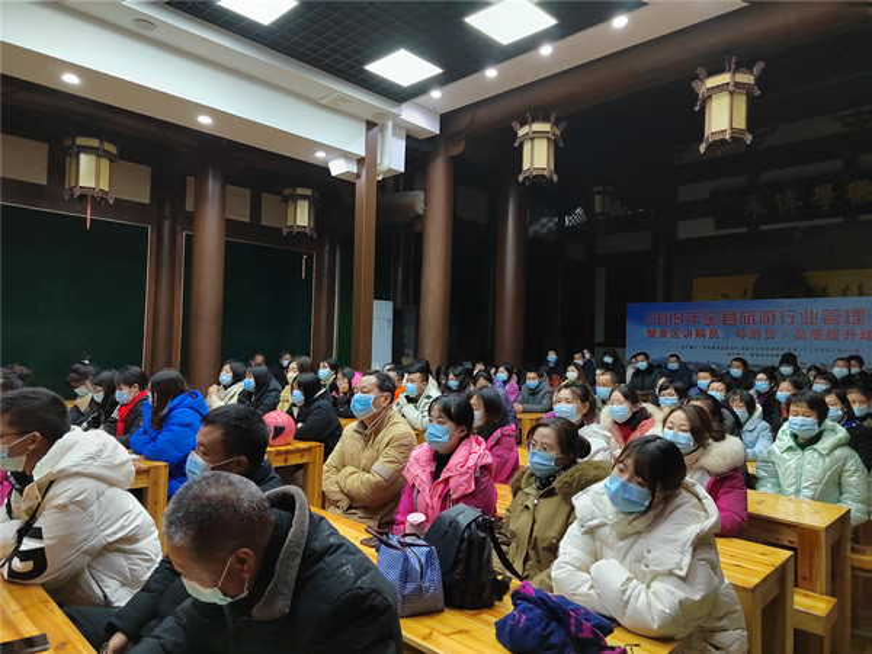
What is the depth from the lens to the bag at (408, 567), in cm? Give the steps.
Edge pixels: (369, 528), (412, 617)
True size across the line of sight ≈ 30.4 cm
Apparent size = √((412 - 369)² + (617 - 528)²) = 99 px
Focal length ≈ 580 px
Distance = focal length × true size / apparent size = 580 × 30.4 / 99 = 178.1 cm
